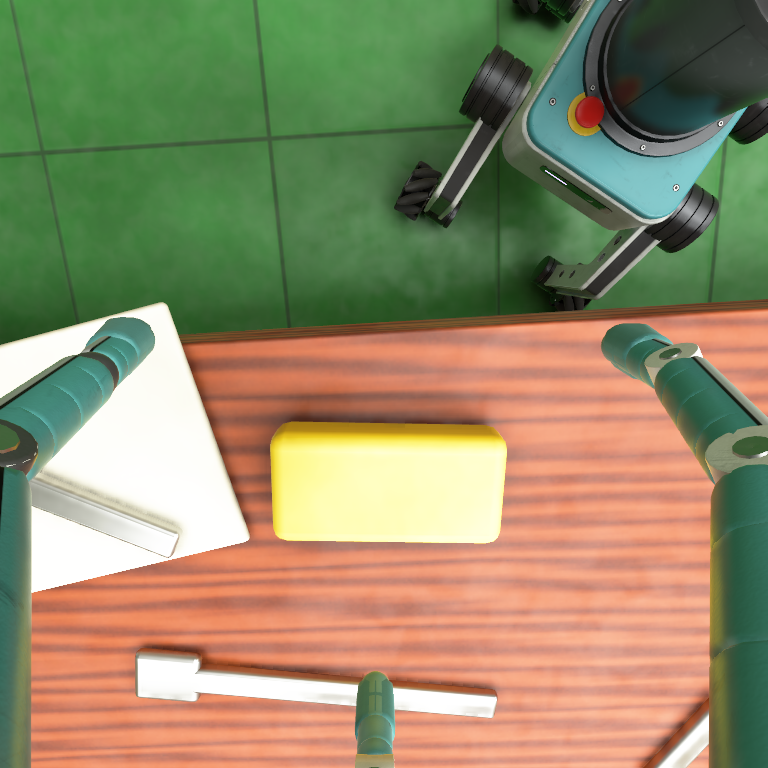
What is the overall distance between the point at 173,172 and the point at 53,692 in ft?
3.007

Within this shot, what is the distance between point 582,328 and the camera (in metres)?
0.248

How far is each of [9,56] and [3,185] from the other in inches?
9.23

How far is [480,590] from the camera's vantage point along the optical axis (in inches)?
11.19

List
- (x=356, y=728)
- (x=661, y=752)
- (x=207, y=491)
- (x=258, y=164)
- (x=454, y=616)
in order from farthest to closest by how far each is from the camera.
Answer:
(x=258, y=164), (x=661, y=752), (x=454, y=616), (x=207, y=491), (x=356, y=728)

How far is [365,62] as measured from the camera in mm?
901

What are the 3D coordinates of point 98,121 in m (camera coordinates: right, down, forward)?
(-0.556, -0.511, 0.920)

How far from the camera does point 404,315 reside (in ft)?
3.318

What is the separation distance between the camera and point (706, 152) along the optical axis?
57.2 cm

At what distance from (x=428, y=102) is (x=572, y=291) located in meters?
0.462

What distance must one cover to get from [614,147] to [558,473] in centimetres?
48.7

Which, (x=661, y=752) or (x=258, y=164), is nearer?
(x=661, y=752)

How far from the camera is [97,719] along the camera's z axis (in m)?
0.304

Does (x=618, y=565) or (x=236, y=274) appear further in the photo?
(x=236, y=274)

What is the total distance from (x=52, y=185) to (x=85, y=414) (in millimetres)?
1109

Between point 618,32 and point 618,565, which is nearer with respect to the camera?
point 618,565

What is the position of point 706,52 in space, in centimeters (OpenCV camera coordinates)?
(27.2, -27.9, 39.8)

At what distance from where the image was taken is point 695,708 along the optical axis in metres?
0.306

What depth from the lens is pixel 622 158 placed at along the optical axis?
57.3 centimetres

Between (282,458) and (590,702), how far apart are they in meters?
0.258

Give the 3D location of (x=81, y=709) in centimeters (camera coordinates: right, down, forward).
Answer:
(-19.3, 20.8, 30.2)

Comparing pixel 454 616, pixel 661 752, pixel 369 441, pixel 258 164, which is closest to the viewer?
pixel 369 441

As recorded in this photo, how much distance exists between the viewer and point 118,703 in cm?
30.1
